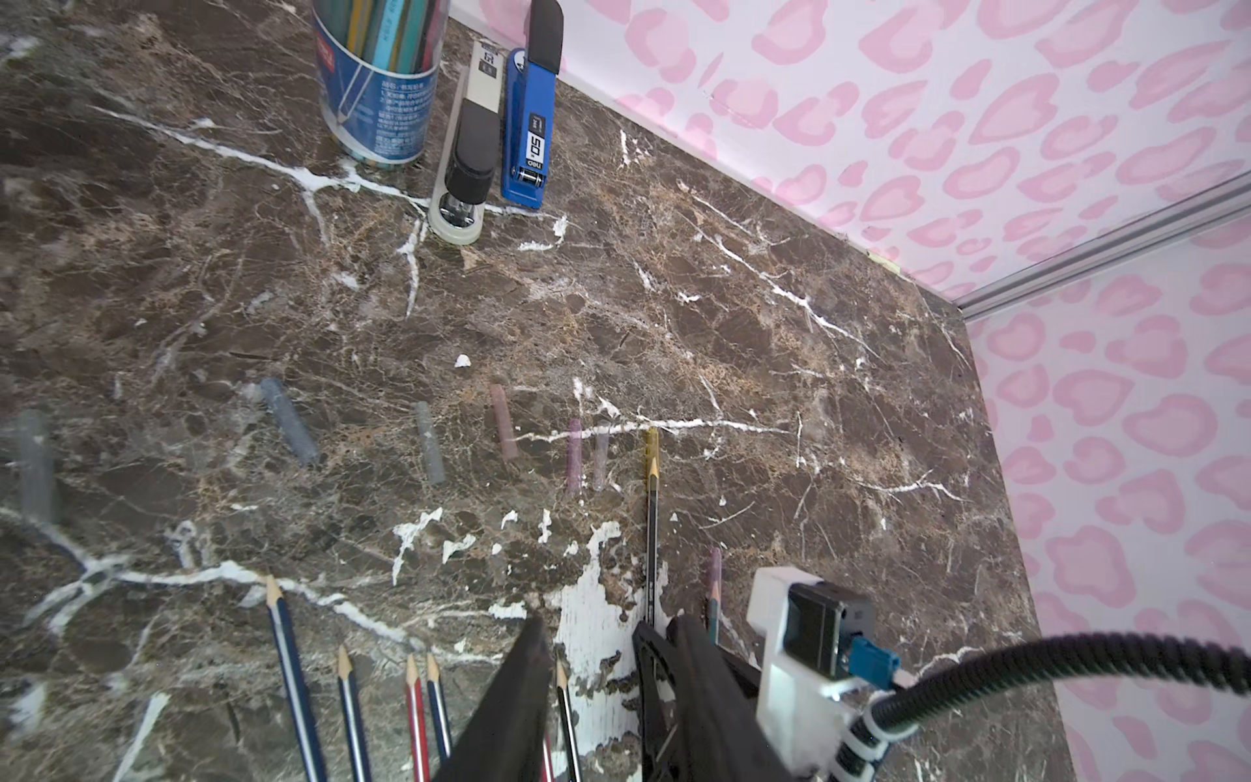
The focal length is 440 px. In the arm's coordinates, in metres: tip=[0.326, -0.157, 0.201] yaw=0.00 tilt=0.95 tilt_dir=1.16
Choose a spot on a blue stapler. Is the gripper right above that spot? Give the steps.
Blue stapler: at (536, 60)
Where the gripper would land: (446, 598)
Offset right in the image ≈ 0.010 m
Offset up in the image ≈ 0.356 m
Image right, in the arm's axes = (cos(yaw), sin(yaw)) = (cos(0.00), sin(0.00)) = (1.000, 0.000)
Image up, in the arm's axes = (-sin(yaw), cos(yaw)) = (0.000, 1.000)
Move = offset right × image right + offset up × image up = 0.010 × (1.000, 0.000) + 0.356 × (0.000, 1.000) = (0.010, 0.356) m
Target = tip + move = (0.326, -0.157) + (0.010, 0.356) = (0.336, 0.199) m
Distance to move = √(0.010² + 0.356²) = 0.356 m
Lined up (within 0.02 m)? 0.356 ≥ 0.02, so no
